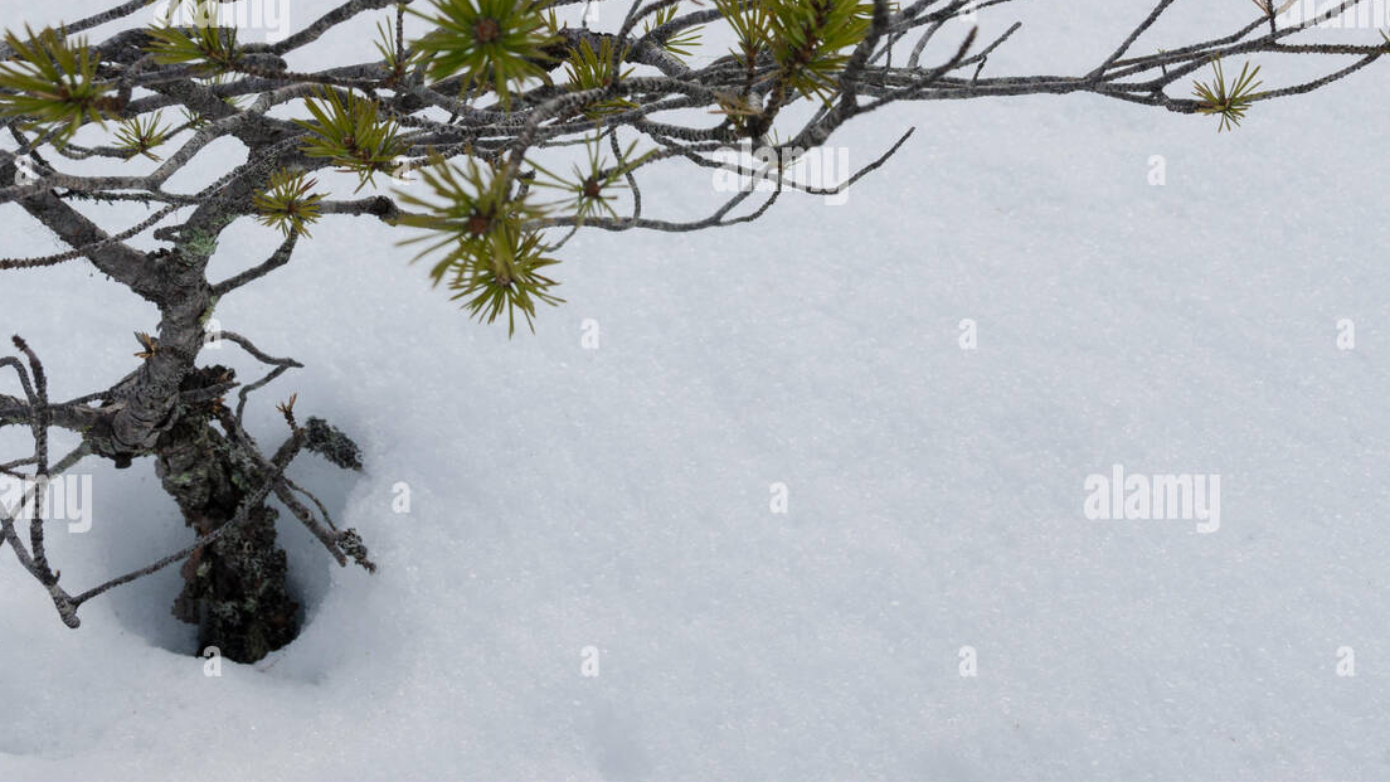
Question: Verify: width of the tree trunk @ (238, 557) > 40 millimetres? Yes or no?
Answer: Yes.

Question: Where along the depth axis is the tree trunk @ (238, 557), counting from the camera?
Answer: The camera is 81.0 centimetres from the tree trunk @ (238, 557).

